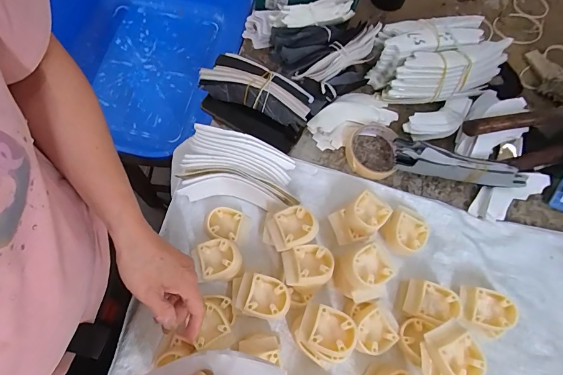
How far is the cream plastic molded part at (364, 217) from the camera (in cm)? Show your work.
Edge pixels: (337, 243), (390, 206)
Real size ≈ 8.8 cm
Size in pixels = √((390 − 337)² + (243 − 206)²) = 65 px
Focal length ≈ 350 px
Depth = focal length × real size ÷ size in pixels = 350 × 8.8 ÷ 65 = 47.4 cm
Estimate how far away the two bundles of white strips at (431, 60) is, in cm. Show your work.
Edge pixels: (369, 70), (507, 58)
Real size ≈ 22.7 cm
Size in pixels = √((507 − 369)² + (70 − 58)²) = 139 px
Depth = focal length × real size ÷ size in pixels = 350 × 22.7 ÷ 139 = 57.2 cm
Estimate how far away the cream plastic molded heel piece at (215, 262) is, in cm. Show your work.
Edge pixels: (194, 258), (242, 258)
Real size ≈ 6.4 cm
Size in pixels = 242 − 194 = 48 px
Depth = focal length × real size ÷ size in pixels = 350 × 6.4 ÷ 48 = 46.7 cm
